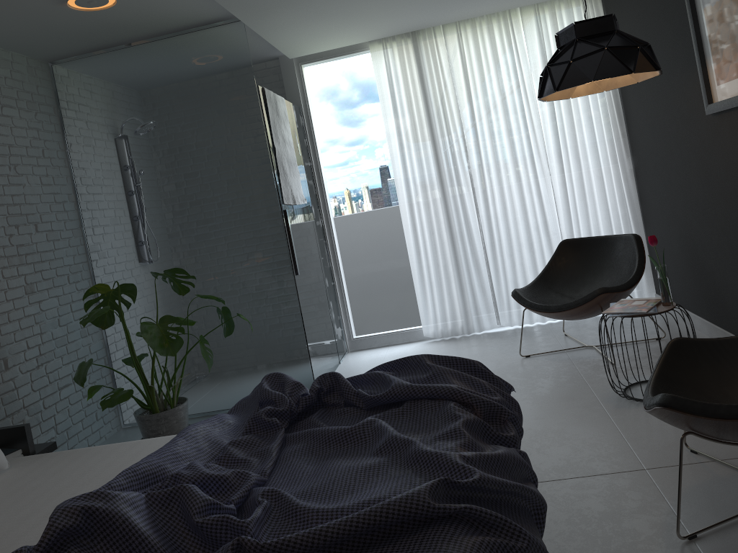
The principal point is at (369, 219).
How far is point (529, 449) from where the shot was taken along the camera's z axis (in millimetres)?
2833

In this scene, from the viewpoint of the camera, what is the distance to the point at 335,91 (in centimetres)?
534

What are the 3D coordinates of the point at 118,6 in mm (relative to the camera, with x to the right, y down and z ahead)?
(-1399, -1194, 3556)

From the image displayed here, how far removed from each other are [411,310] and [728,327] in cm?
241

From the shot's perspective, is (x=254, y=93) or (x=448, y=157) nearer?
(x=254, y=93)

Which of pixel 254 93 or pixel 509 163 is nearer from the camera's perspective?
pixel 254 93

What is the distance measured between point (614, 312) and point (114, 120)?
334 cm

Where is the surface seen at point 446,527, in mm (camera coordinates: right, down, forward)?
(159, 633, 1308)

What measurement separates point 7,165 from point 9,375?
121 centimetres

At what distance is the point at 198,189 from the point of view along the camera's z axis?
4.23 m

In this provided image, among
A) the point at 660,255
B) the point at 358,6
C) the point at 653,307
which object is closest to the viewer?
the point at 653,307

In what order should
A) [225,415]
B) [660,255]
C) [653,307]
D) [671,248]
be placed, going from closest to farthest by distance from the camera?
[225,415] < [653,307] < [671,248] < [660,255]

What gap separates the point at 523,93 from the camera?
5.03 m

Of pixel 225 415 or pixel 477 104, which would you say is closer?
pixel 225 415

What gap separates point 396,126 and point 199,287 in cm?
200

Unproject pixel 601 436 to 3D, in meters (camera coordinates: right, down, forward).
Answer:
(1.03, 0.96, 2.83)

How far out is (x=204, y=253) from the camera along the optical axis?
14.0 ft

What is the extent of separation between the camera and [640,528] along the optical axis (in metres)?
2.08

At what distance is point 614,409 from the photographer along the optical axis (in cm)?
310

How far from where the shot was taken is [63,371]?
3890 millimetres

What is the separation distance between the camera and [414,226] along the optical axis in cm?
514

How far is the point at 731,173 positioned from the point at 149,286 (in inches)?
140

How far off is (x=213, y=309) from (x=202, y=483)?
266 cm
